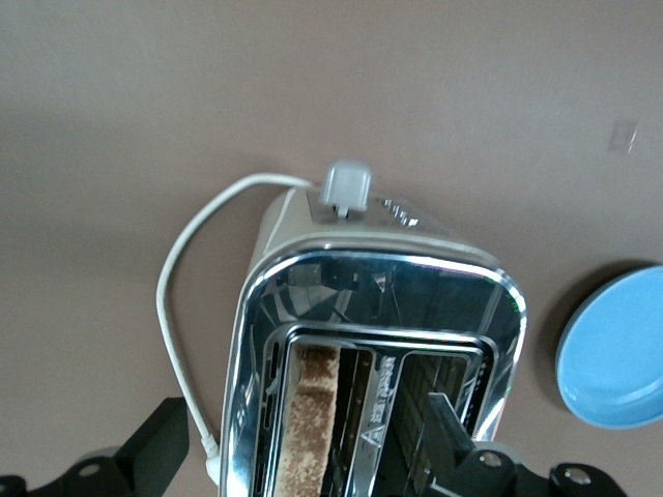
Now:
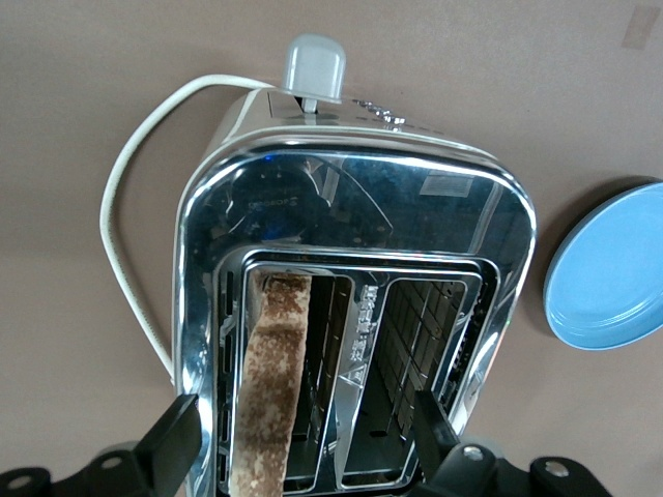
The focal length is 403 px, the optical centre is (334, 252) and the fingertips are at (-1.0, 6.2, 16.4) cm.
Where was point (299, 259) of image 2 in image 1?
[331, 334]
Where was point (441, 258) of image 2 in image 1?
[447, 336]
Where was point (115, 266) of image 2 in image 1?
[164, 331]
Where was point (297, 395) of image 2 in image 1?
[328, 445]
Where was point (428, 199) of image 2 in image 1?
[434, 289]
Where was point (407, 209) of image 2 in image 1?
[418, 297]
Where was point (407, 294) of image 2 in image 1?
[422, 365]
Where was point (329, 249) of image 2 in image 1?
[356, 326]
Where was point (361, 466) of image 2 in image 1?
out of view
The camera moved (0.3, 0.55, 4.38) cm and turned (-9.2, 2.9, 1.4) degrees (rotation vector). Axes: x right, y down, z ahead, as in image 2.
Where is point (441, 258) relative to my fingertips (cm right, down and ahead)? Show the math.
Same point in image 1: (447, 336)
Lens distortion: small
Corrected for the turn = (447, 336) rotated by (9.2, -2.9, -1.4) degrees = (424, 267)
Shift in x = 424 - 441 = -17 px
Pixels from centre = 424 - 334 = 90 px
Depth = (focal length * move right - pixels from centre * move ahead) / shift = (403 * 0.3 - 90 * 4.38) / (-17) = (120.9 - 394.2) / (-17) = -273.3 / (-17) = 16.1 cm
Right of the camera = (x - centre x) * depth / focal length = (441 - 334) * 16.1 / 403 = 4.3 cm
Down from the camera = (y - centre y) * depth / focal length = (258 - 252) * 16.1 / 403 = 0.2 cm
From the fingertips = (right, down, depth) - fingertips = (4.3, 0.2, 16.1) - (-1.0, 6.2, 16.4) = (5.3, -6.0, -0.3) cm
Between the fingers? no
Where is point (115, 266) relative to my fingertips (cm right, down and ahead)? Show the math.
Same point in image 1: (164, 331)
Lens distortion: small
Corrected for the turn = (164, 331) rotated by (9.2, -2.9, -1.4) degrees = (144, 271)
Shift in x = 144 - 115 = 29 px
Pixels from centre = 144 - 334 = -190 px
Depth = (focal length * move right - pixels from centre * move ahead) / shift = (403 * 0.3 - (-190) * 4.38) / 29 = (120.9 - (-832.2)) / 29 = 953.1 / 29 = 32.9 cm
Right of the camera ~ -18.1 cm
Down from the camera ~ 1.1 cm
From the fingertips = (right, down, depth) - fingertips = (-18.1, 1.1, 32.9) - (-1.0, 6.2, 16.4) = (-17.1, -5.1, 16.5) cm
Between the fingers? no
